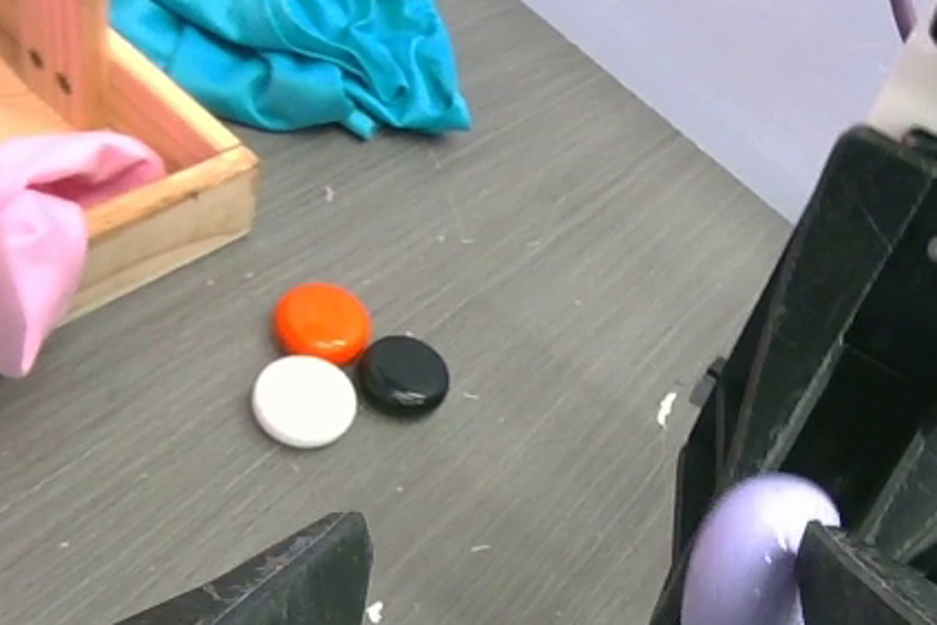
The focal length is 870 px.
The black puck at pixel 403,376: how wide? Tell me briefly.
Maybe 48 mm.
Width of the white puck at pixel 306,398 please. Tell me briefly.
Around 49 mm, I'd say.
how far away is the black puck at pixel 403,376 from the camera in this shot
Tell me briefly.
The camera is 454 mm from the black puck at pixel 403,376.
What distance separates the white puck at pixel 306,398 from the black puck at pixel 403,376? Tell me briefly.
roughly 53 mm
